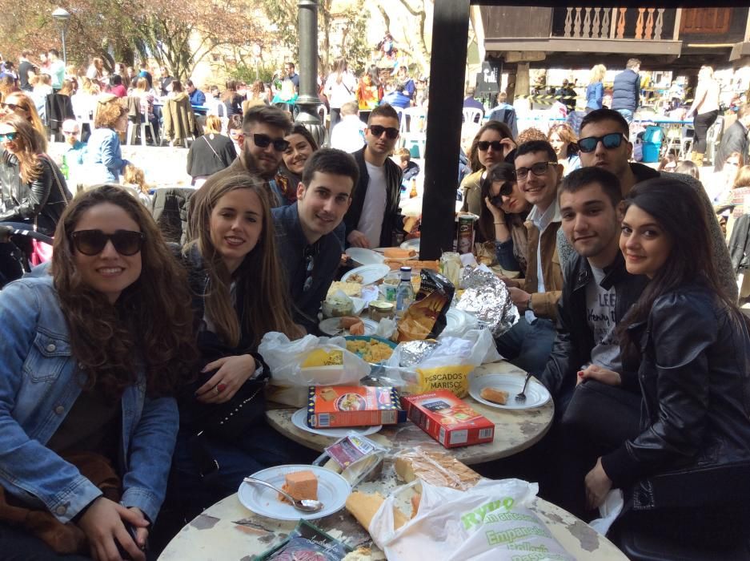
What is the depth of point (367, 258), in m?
4.37
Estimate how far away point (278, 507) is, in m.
1.61
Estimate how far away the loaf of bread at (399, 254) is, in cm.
447.3
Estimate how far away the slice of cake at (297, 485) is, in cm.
157.5
